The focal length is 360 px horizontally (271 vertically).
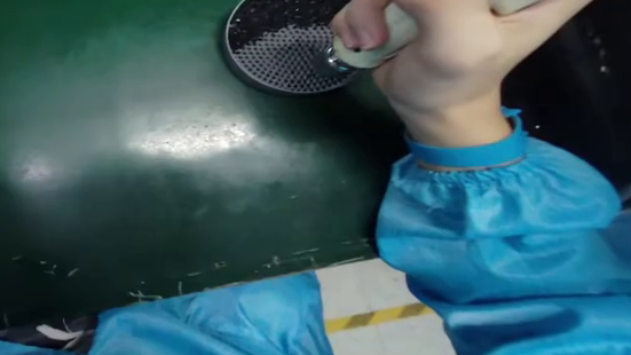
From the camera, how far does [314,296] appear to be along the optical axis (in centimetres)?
49.0

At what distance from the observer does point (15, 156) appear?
210 millimetres

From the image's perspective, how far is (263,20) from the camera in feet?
0.90

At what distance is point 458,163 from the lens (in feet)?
0.88

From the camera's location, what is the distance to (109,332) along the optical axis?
0.34m

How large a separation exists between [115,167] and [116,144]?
0.080ft

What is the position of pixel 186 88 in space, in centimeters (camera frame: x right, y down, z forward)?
(-9.2, -9.1, 26.2)

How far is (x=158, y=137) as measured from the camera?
0.837 ft

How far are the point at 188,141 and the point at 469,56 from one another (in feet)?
0.57

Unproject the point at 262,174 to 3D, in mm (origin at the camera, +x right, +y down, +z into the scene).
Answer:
(-39, -2, 291)

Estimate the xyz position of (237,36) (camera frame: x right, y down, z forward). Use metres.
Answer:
(-0.053, -0.143, 0.269)

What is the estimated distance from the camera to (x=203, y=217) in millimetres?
273

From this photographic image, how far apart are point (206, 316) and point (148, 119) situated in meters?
0.30

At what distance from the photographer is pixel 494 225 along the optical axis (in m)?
0.27

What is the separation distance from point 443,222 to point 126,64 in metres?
0.26

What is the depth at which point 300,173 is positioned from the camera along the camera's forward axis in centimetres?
30.5
